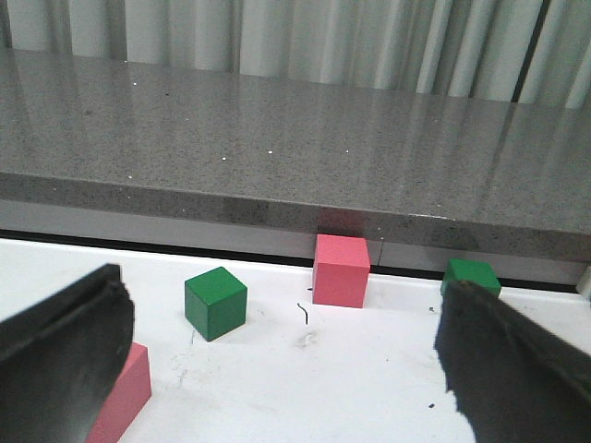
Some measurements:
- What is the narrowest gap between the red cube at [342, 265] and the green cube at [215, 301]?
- roughly 3.2 in
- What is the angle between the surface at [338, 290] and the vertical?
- roughly 1°
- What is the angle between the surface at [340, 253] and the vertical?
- roughly 90°
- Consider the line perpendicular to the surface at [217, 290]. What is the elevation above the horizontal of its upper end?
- roughly 89°
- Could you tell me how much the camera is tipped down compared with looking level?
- roughly 31°
